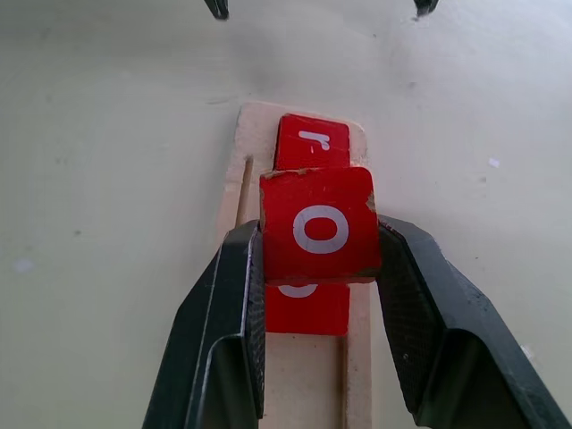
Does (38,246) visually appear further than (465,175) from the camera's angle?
No

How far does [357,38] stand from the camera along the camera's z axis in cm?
20.7

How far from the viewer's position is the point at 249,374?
6.4cm

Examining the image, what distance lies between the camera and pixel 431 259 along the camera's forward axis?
7.2cm

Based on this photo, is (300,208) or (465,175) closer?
(300,208)

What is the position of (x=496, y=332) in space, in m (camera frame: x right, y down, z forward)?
(0.036, 0.020, 0.058)

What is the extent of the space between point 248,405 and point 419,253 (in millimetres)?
45

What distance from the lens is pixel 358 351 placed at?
12.2cm

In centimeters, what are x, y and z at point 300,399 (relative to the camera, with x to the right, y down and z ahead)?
(0.6, 6.0, 11.3)

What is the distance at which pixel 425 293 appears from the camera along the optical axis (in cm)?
6.4

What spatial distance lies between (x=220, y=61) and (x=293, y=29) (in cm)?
5.1

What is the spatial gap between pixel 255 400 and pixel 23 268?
99 millimetres

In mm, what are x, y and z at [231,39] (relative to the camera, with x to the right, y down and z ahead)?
(-27, -94, 188)

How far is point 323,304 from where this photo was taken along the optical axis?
4.68 inches

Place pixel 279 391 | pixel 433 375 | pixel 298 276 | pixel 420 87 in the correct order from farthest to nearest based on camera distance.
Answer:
pixel 420 87, pixel 279 391, pixel 298 276, pixel 433 375

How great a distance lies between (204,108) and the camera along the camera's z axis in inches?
6.45

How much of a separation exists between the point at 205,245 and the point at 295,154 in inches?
2.09

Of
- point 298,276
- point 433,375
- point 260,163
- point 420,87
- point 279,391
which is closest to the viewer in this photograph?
point 433,375

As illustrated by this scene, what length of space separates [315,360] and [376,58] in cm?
16.9

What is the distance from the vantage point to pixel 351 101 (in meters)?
0.185

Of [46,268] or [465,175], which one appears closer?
[46,268]

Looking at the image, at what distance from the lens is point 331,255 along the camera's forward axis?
0.085 m
